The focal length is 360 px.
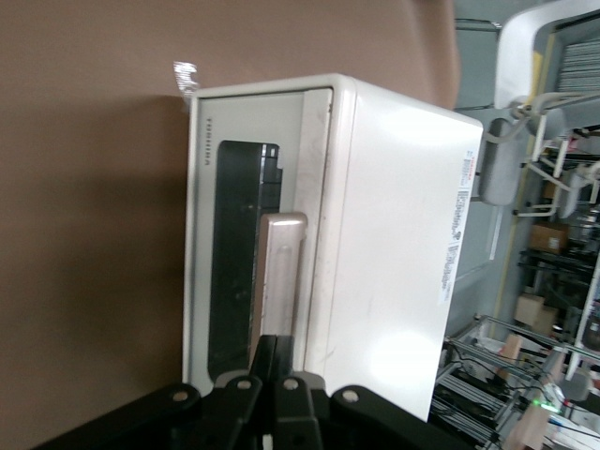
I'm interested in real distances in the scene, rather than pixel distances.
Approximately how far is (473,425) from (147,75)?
9.125ft

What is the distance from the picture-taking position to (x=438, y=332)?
359mm

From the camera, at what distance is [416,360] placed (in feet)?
1.109

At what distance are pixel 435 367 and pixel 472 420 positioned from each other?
2.537 m

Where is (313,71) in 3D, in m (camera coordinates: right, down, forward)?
(0.012, -0.195, 0.456)

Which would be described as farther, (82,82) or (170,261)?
(170,261)

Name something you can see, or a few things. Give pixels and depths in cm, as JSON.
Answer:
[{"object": "silver bar handle", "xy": [279, 272], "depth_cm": 21.4}]

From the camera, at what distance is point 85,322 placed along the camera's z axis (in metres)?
0.323

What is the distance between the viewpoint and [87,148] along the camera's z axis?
299mm

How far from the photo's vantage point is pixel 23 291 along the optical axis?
0.287 m

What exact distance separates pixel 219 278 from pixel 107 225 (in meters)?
0.114

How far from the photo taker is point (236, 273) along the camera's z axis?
0.292m

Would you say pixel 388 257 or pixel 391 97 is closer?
pixel 391 97

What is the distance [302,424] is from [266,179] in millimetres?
190

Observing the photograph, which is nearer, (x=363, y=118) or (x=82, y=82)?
(x=363, y=118)

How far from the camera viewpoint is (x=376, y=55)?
21.03 inches

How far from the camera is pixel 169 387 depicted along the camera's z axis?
102mm

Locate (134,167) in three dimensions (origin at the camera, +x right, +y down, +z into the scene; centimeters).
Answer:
(-15.5, -5.3, 32.8)
